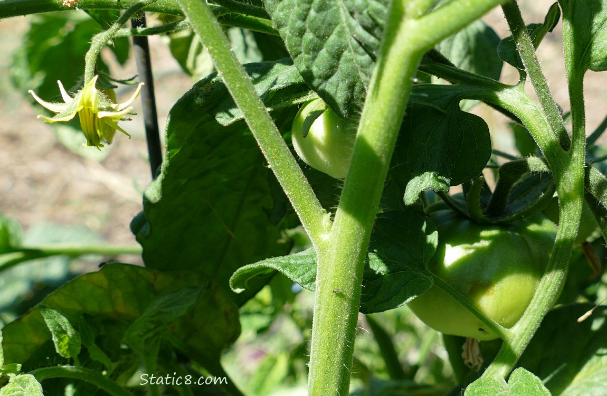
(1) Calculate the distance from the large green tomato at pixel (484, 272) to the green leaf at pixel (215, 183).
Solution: 12.8 cm
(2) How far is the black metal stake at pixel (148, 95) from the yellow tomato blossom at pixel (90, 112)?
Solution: 10.5 cm
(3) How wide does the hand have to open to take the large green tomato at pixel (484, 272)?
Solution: 6.2 cm
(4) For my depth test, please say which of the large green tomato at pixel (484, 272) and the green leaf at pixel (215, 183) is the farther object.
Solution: the green leaf
